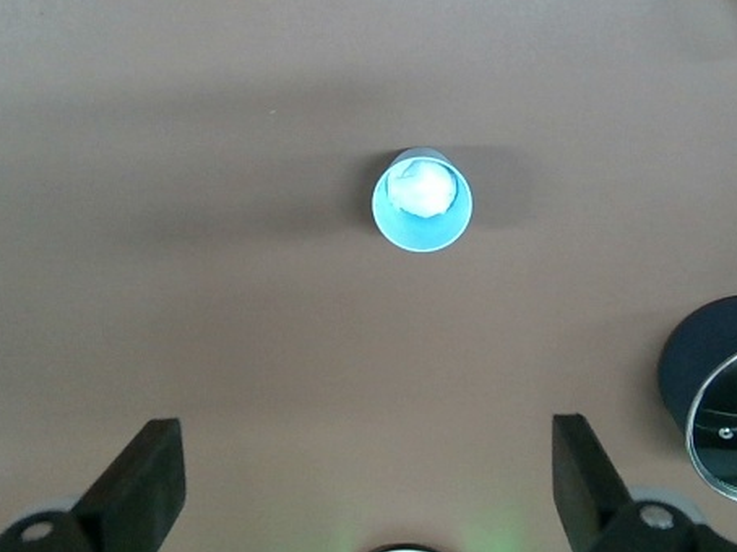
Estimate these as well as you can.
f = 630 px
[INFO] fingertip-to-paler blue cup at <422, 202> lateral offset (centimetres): right by 2.4
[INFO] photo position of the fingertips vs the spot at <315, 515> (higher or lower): higher
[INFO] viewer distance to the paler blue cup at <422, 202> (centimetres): 54.9
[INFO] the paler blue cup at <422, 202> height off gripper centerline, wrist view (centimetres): up by 0.9
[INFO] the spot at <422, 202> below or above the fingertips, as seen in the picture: above
